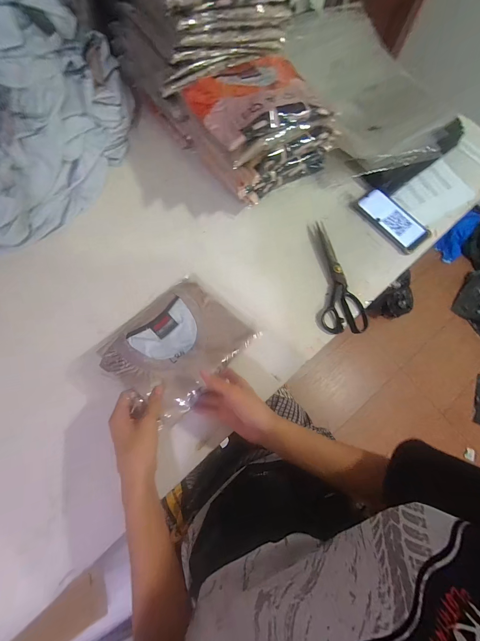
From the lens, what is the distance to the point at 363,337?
140.9 cm

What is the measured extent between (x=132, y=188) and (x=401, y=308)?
1.395m

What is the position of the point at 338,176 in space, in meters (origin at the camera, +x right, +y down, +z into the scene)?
(0.226, -0.331, 0.602)

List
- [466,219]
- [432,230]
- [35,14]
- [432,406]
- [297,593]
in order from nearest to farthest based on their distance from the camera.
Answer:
[297,593]
[35,14]
[432,230]
[432,406]
[466,219]

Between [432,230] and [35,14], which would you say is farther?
[432,230]

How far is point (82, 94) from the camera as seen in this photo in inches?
19.68

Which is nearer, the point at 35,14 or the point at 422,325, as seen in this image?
the point at 35,14

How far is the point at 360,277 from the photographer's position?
557 mm

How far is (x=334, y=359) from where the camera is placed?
136.3 cm

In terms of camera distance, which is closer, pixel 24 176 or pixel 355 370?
pixel 24 176

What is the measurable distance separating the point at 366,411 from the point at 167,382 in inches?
48.02

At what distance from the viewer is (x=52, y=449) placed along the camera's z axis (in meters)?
0.417

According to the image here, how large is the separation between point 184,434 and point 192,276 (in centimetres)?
28.8

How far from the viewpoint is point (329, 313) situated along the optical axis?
0.513m

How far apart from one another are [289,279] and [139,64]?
507mm

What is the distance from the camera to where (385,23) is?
127.0 centimetres

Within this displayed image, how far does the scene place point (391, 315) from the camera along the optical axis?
4.543 ft

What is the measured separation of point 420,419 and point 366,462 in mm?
1251

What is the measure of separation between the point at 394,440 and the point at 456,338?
638 mm

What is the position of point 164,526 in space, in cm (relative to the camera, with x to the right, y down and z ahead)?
(-9.6, 26.0, 33.1)

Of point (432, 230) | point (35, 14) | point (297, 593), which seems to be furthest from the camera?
point (432, 230)

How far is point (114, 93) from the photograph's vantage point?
1.721 ft

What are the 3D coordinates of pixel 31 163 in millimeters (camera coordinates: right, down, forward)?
(-404, -304, 508)
